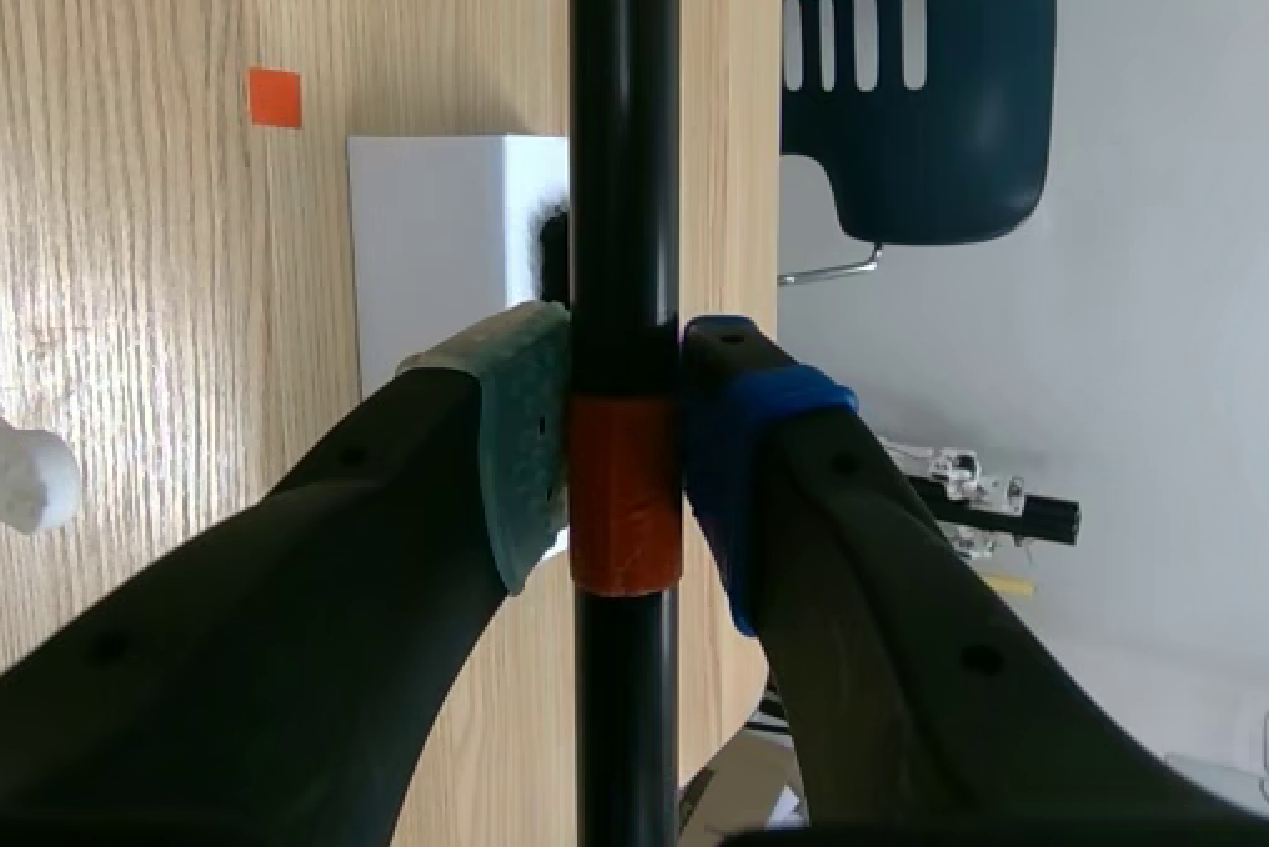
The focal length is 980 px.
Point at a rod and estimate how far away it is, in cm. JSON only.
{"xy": [628, 103], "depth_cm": 11.5}
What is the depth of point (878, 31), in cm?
107.7
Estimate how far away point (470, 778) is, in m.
0.450
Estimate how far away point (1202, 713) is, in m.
2.202
